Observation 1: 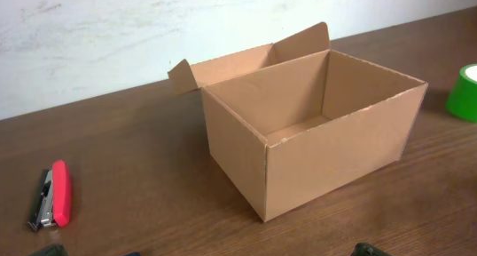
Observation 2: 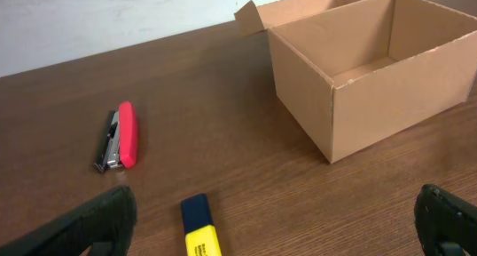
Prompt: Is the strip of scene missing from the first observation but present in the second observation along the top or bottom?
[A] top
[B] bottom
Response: B

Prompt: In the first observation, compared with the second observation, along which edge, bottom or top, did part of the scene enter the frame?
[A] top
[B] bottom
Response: A

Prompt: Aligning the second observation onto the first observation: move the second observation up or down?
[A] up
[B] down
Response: B

